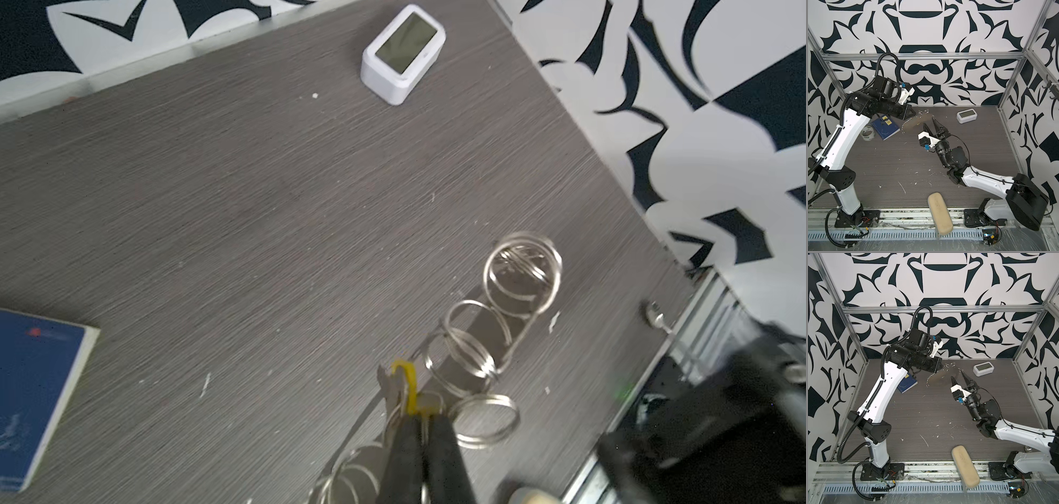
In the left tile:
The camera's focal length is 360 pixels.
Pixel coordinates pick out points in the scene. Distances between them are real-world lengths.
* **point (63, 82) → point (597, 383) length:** 777 mm
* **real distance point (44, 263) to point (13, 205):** 64 mm
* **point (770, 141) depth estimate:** 481 mm
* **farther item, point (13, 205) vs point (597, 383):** point (597, 383)
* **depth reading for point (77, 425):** 357 mm
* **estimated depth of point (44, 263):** 377 mm
